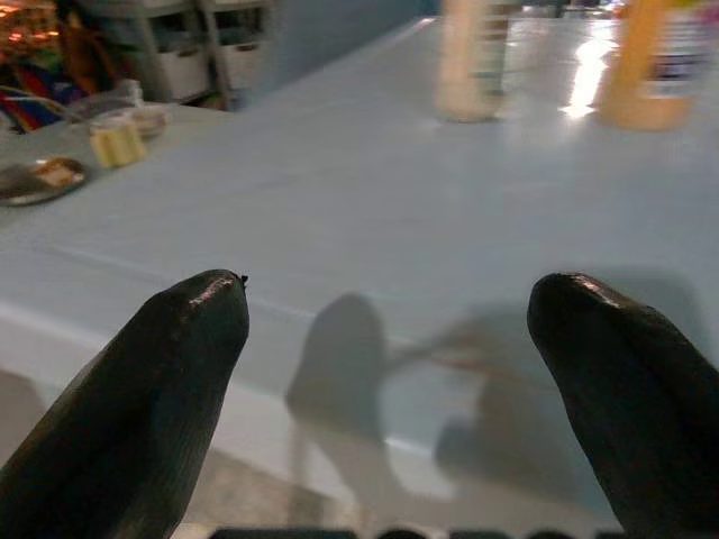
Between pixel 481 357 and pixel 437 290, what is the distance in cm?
3.4

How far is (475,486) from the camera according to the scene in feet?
0.374

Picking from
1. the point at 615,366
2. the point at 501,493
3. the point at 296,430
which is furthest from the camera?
the point at 296,430

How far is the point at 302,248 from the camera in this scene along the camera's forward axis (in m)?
0.194

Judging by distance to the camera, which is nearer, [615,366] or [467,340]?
[615,366]

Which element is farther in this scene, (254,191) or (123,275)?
(254,191)

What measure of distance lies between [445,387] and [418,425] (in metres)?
0.015

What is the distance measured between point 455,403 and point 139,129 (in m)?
1.080

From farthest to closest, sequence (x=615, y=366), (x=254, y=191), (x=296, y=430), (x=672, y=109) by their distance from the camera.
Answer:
(x=672, y=109) → (x=254, y=191) → (x=296, y=430) → (x=615, y=366)

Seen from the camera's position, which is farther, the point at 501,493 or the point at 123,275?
the point at 123,275

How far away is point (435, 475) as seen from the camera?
0.121 metres

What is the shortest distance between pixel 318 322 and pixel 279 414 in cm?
3.4

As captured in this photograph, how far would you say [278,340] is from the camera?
15.2cm

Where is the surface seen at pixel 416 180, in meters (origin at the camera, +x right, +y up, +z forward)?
(0.030, 0.049, 0.251)

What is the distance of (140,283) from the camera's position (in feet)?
0.595

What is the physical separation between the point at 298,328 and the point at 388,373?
1.38 inches

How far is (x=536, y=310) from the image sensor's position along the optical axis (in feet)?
0.331

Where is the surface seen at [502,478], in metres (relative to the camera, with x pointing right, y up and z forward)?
(0.033, -0.050, 0.108)

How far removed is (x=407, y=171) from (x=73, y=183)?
790 millimetres

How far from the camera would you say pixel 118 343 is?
69mm

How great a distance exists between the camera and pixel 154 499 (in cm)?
6.6

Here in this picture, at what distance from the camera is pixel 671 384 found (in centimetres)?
6.5

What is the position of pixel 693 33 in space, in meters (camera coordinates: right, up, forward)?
(0.194, 0.138, 0.268)
